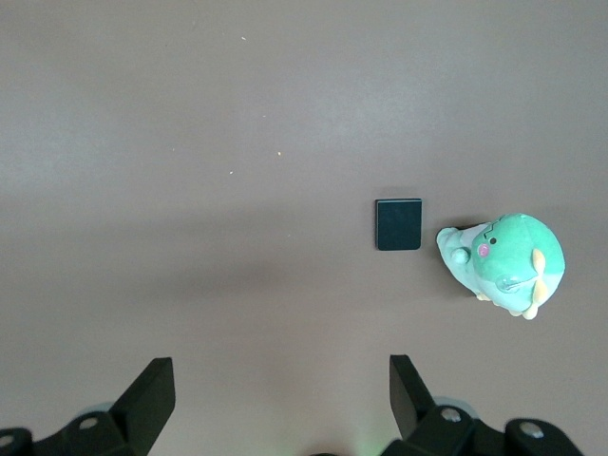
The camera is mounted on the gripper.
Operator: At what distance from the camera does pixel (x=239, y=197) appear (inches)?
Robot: 23.5in
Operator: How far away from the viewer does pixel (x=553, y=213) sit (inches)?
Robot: 23.3in
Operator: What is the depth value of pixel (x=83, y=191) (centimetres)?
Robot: 59.9cm
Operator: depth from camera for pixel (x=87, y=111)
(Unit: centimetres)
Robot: 57.3cm
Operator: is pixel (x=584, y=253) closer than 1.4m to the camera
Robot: yes
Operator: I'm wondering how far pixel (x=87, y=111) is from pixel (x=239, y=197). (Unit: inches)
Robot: 10.7in
